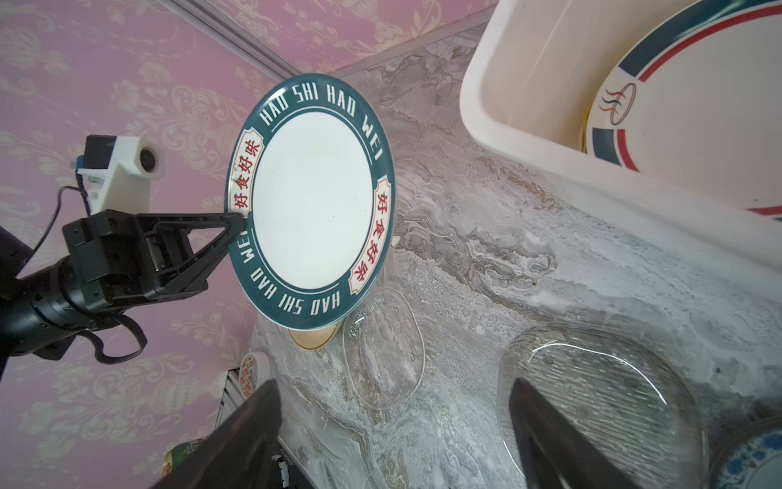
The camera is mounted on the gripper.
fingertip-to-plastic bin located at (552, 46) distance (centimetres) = 24.5
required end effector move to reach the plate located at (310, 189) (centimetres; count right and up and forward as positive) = -6.6, 2.4, 14.9
